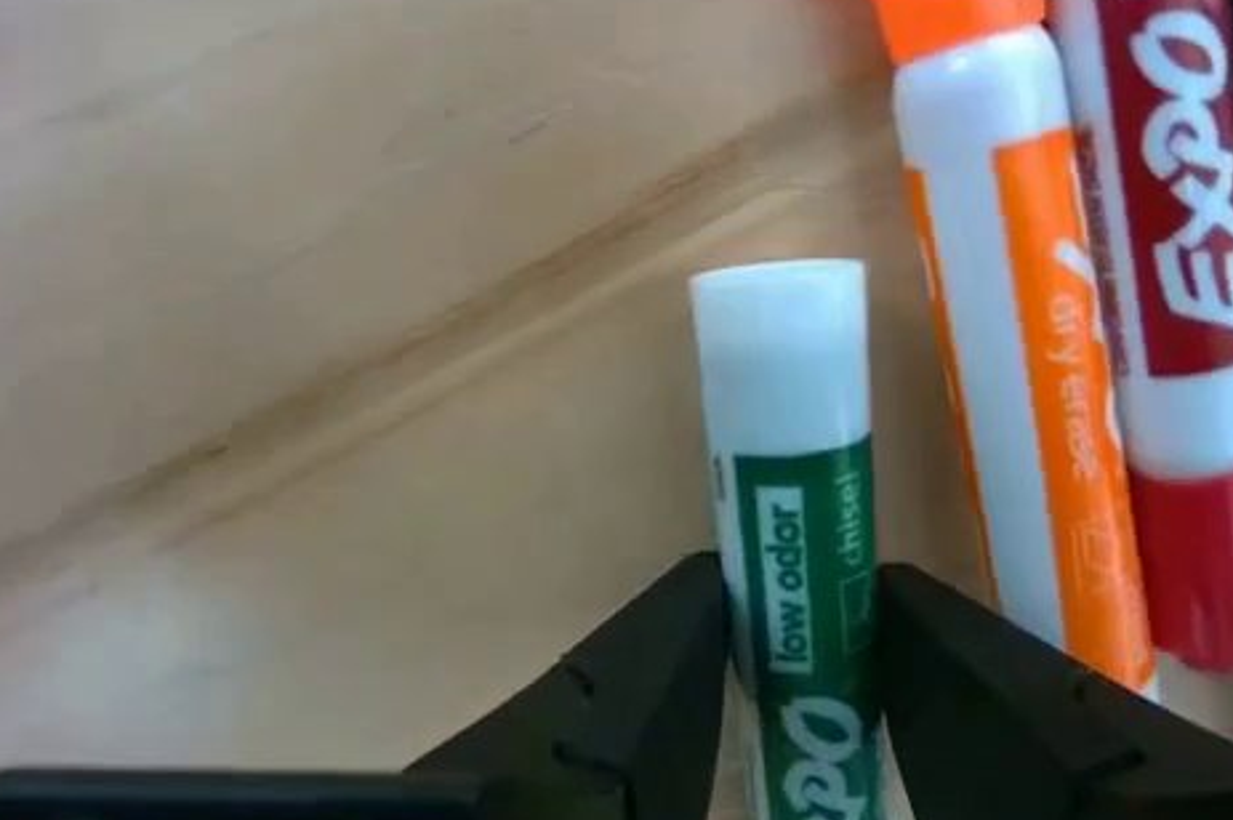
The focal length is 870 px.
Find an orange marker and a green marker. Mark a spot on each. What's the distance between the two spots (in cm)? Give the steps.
Orange marker: at (1018, 360), depth ~ 8.5 cm
Green marker: at (797, 600), depth ~ 9.0 cm
Offset across the image ~ 3.3 cm
Depth offset = 9.0 - 8.5 = 0.5 cm
Total distance = sqrt(offset across the image**2 + depth offset**2) = sqrt(3.3**2 + 0.5**2) = 3.3 cm
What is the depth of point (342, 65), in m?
0.082
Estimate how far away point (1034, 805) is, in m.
0.066
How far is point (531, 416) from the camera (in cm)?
9.3
